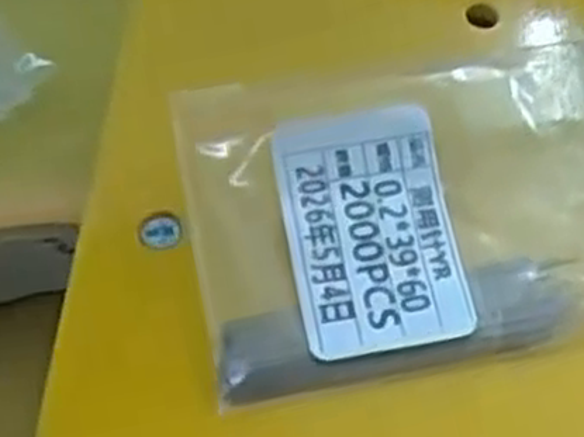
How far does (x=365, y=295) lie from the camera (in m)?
0.128

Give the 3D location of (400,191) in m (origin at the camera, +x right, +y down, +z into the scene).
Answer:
(0.013, -0.003, 0.133)

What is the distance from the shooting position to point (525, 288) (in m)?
0.129

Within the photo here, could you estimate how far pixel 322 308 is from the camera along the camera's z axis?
0.127 meters

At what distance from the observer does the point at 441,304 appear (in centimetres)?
12.8

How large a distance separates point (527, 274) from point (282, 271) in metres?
0.030

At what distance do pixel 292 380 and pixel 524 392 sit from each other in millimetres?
29

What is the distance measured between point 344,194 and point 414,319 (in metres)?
0.018

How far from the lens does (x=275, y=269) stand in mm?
129

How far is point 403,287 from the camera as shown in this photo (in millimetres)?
128

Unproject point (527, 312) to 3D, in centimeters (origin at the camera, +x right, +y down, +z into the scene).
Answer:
(2.8, 1.1, 12.9)

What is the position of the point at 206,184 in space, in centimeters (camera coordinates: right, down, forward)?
(-1.0, -0.4, 13.2)

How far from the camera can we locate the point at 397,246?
0.131m

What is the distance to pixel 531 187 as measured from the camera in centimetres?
13.4

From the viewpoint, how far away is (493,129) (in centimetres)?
13.5

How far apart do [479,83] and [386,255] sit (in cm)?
2.6
